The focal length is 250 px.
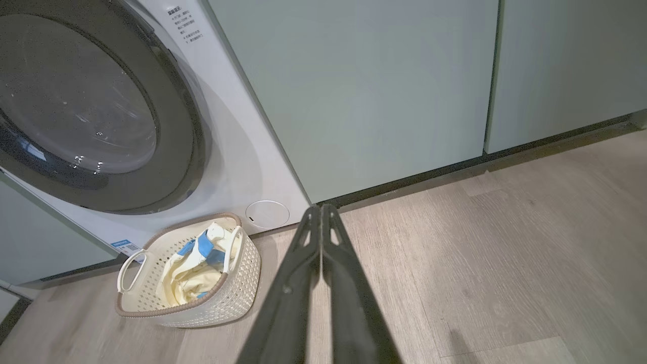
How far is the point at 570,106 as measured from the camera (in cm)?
49.0

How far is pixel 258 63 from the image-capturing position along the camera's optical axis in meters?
0.40

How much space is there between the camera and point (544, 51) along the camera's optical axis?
0.41 meters

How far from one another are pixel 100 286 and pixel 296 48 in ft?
3.35

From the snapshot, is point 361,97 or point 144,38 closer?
point 144,38

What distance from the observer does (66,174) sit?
1.645ft

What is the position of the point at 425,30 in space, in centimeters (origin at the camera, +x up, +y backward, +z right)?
(24.1, -38.3, 16.2)

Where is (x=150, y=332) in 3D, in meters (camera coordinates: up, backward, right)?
(-0.381, -0.607, -0.437)

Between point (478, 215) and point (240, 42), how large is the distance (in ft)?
1.94

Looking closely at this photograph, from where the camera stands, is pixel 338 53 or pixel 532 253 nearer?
pixel 338 53

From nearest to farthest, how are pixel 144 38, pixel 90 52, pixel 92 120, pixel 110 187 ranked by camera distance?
pixel 144 38 < pixel 90 52 < pixel 92 120 < pixel 110 187

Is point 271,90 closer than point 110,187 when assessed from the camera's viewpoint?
Yes

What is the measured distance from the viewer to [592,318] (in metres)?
0.36

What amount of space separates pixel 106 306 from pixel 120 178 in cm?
51.0

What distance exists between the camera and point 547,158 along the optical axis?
0.61m

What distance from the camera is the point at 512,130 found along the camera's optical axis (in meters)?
0.53

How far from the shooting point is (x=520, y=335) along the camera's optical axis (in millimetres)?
383

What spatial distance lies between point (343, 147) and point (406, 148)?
0.14 metres

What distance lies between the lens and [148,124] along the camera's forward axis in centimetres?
47.0

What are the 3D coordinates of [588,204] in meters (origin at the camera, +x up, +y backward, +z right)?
(-0.046, -0.494, 0.559)

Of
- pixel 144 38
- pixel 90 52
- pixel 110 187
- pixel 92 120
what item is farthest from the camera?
pixel 110 187

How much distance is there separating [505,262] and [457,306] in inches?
5.23

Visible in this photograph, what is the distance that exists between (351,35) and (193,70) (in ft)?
0.84
